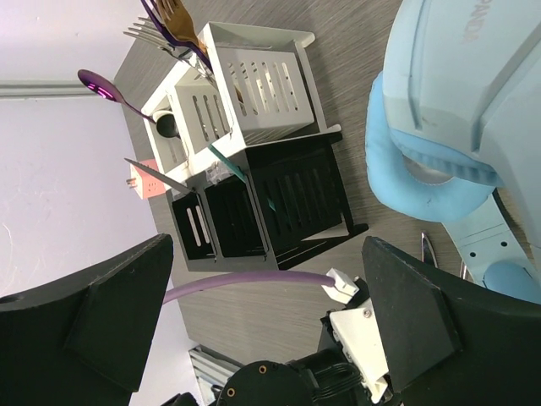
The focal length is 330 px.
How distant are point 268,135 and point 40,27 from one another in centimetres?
52.9

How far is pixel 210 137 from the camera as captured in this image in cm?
35.1

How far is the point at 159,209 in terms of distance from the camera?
80.8 cm

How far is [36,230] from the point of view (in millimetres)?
715

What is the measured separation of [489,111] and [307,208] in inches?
8.59

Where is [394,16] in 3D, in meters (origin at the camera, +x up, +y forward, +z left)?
(0.160, 0.282, -0.106)

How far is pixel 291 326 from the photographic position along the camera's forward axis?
50.5 cm

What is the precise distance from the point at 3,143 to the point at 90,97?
21.4cm

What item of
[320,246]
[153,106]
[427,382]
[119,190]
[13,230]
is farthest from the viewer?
[119,190]

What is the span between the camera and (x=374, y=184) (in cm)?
24.9

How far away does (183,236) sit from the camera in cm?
41.5

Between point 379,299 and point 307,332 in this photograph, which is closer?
point 379,299

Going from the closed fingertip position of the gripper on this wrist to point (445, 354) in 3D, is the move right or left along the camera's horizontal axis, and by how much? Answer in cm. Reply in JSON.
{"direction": "right", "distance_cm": 4.5}

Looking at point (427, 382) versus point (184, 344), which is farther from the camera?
point (184, 344)

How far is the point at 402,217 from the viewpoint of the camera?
1.053ft

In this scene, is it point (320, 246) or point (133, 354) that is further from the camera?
point (320, 246)

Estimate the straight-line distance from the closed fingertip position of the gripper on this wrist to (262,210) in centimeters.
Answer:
12.7

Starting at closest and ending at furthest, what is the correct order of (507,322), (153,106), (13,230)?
(507,322) < (153,106) < (13,230)

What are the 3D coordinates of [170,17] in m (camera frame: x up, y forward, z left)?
(0.137, 0.243, 0.075)

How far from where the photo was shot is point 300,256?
11.77 inches

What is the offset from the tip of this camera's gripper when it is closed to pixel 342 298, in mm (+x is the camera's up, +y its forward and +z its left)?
(-48, 79, -52)

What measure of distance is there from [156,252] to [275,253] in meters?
0.156

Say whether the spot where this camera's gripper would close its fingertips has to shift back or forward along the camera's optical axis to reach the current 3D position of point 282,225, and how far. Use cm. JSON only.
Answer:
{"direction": "forward", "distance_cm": 14.5}

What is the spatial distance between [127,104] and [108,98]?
0.021 m

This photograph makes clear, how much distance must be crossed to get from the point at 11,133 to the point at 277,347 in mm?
715

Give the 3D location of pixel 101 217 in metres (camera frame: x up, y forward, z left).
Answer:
(-0.037, 0.793, 0.412)

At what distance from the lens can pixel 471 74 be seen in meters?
0.115
